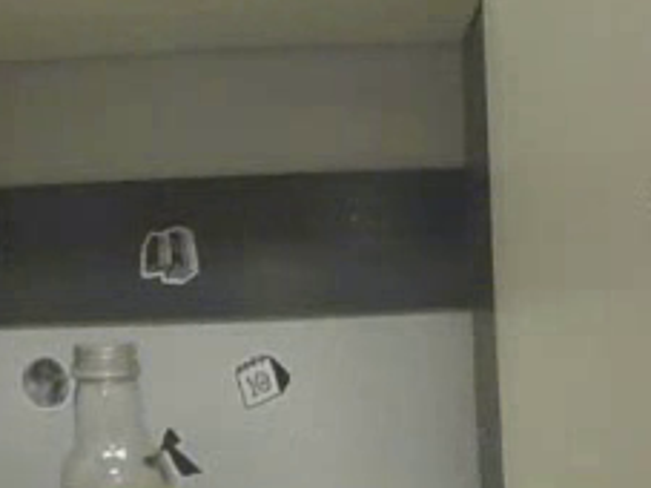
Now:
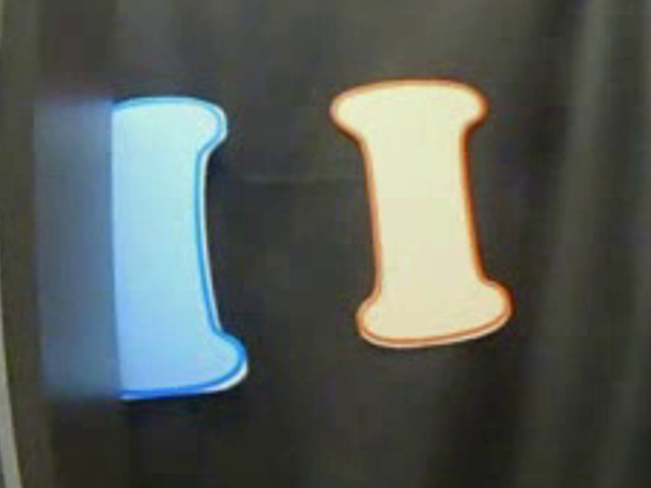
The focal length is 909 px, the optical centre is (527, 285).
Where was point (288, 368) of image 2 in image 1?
hidden
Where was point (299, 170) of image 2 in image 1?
hidden
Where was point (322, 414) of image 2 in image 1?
out of view
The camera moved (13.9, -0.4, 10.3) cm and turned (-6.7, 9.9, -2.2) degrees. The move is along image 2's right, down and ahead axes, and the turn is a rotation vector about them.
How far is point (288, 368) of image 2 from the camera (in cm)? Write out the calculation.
In image 1: hidden, so can't triangulate
Estimated depth ~ 87.3 cm
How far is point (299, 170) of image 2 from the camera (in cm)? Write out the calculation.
In image 1: hidden, so can't triangulate
Estimated depth ~ 86.4 cm
